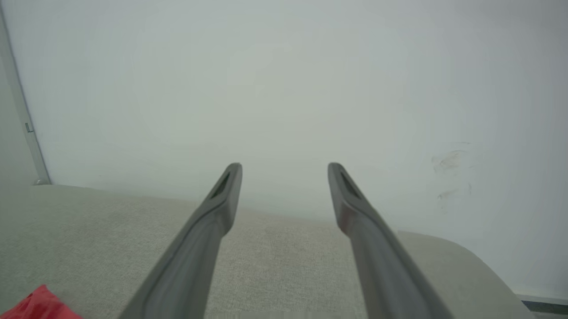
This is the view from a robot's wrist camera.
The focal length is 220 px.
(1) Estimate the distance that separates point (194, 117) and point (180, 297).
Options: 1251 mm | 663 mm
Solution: 663 mm
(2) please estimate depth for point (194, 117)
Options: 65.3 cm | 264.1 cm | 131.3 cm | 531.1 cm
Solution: 65.3 cm
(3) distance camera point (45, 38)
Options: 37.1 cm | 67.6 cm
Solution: 67.6 cm
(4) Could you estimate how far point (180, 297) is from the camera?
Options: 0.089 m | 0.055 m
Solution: 0.055 m
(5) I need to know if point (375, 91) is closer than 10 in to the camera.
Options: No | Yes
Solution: No
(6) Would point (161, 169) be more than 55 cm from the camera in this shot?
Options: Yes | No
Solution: Yes
